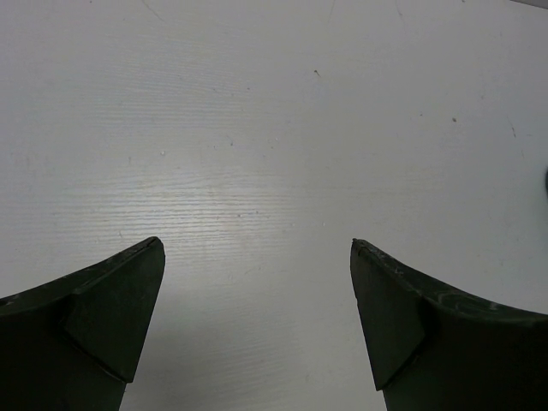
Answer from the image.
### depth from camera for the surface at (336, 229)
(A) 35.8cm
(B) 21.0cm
(A) 35.8cm

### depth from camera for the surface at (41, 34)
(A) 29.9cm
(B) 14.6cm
(A) 29.9cm

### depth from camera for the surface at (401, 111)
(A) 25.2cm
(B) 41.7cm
(B) 41.7cm

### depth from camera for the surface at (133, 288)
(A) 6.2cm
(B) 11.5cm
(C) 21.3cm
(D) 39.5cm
(B) 11.5cm

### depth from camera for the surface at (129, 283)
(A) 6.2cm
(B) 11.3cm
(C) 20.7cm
(B) 11.3cm

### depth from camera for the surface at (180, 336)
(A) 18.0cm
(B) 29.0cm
(B) 29.0cm

